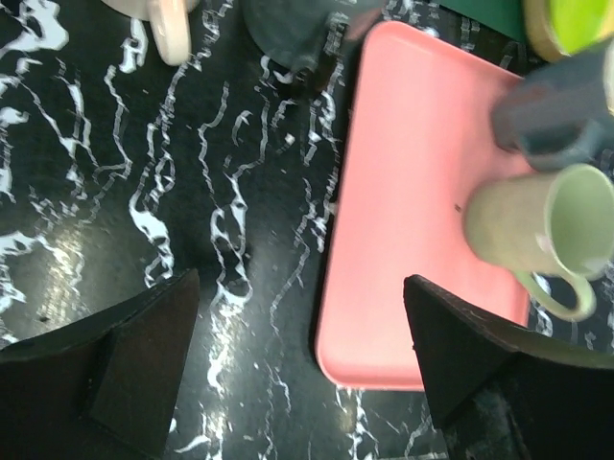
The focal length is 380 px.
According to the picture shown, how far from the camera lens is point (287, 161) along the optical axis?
29.0cm

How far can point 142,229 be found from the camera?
0.828ft

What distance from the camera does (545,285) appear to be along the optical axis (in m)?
0.40

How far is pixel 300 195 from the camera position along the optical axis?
0.29m

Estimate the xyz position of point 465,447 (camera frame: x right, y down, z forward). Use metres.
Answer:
(0.040, 0.054, 0.093)

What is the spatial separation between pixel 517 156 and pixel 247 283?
0.982 feet

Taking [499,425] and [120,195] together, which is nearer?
[499,425]

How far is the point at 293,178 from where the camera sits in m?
0.29

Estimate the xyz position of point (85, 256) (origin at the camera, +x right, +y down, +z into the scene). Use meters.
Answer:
(-0.144, 0.015, 0.240)

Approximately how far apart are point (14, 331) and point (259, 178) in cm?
18.4

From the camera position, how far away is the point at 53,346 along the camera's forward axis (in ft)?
0.24

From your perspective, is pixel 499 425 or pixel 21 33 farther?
pixel 21 33

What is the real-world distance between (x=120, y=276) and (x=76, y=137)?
0.309 feet

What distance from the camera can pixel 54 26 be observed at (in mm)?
234

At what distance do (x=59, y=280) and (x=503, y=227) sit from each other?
1.078 feet

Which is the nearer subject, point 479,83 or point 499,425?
point 499,425

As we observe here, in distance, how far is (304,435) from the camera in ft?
0.97
